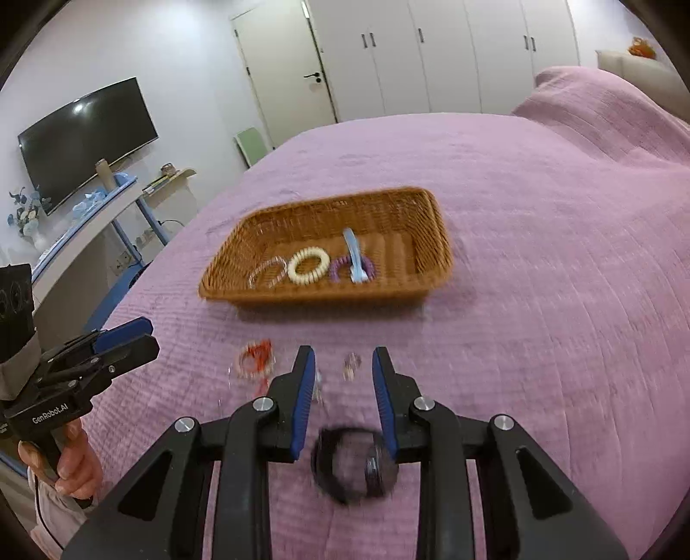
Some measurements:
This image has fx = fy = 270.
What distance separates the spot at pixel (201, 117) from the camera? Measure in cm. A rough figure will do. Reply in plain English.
The spot at pixel (201, 117) is at a depth of 169 cm.
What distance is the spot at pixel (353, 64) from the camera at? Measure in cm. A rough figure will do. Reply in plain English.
Measured from the camera, the spot at pixel (353, 64) is 149 cm away.
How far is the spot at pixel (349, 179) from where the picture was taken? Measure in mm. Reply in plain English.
The spot at pixel (349, 179) has a depth from the camera of 580 mm.
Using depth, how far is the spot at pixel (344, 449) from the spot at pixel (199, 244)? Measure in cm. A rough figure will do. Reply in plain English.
A straight line from the spot at pixel (344, 449) to the spot at pixel (199, 244) would be 52 cm long.
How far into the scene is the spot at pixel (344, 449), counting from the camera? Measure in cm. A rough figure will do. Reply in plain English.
The spot at pixel (344, 449) lies at roughly 19 cm from the camera.
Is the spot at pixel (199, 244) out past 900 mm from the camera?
No.
